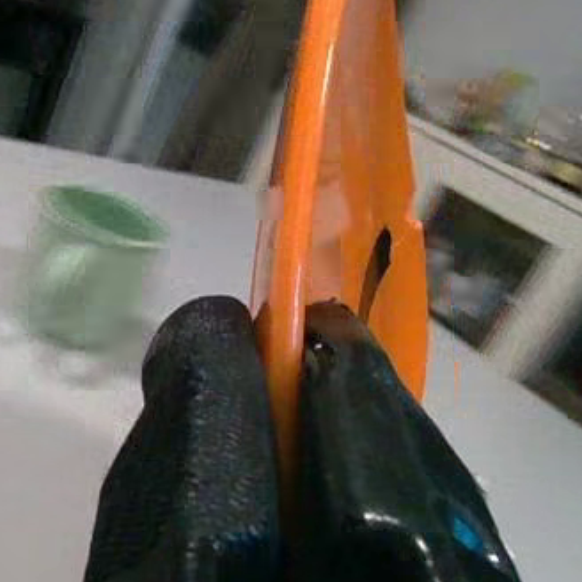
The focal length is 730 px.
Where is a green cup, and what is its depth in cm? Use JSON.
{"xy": [86, 265], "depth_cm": 44.0}
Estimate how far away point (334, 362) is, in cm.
7.3
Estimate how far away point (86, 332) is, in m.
0.470
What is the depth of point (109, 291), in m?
0.458
